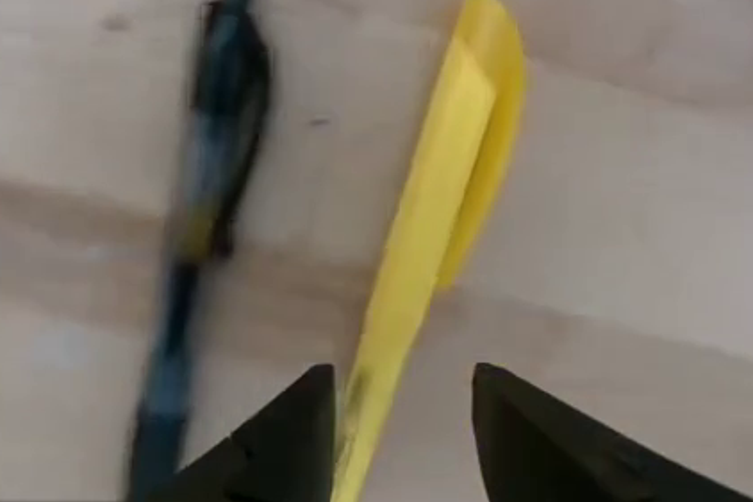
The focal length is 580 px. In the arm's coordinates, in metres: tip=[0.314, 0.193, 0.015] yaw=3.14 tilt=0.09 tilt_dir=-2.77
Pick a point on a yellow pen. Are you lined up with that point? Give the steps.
Yellow pen: at (425, 231)
Going straight down, the gripper lands at: (394, 358)
Error right in the image ≈ 0.005 m
Error up in the image ≈ 0.027 m
Image right, in the arm's axes = (cos(yaw), sin(yaw)) = (cos(3.14), sin(3.14)) = (-1.000, 0.002)
Image up, in the arm's axes = (-sin(yaw), cos(yaw)) = (-0.002, -1.000)
Move = error right * image right + error up * image up = 0.005 * (-1.000, 0.002) + 0.027 * (-0.002, -1.000) = (-0.005, -0.027) m
Target = tip + move = (0.314, 0.193) + (-0.005, -0.027) = (0.309, 0.166) m
Distance to move = sqrt((-0.005)^2 + (-0.027)^2) = 0.027 m
Lined up (within 0.02 m)? 0.027 >= 0.02, so no
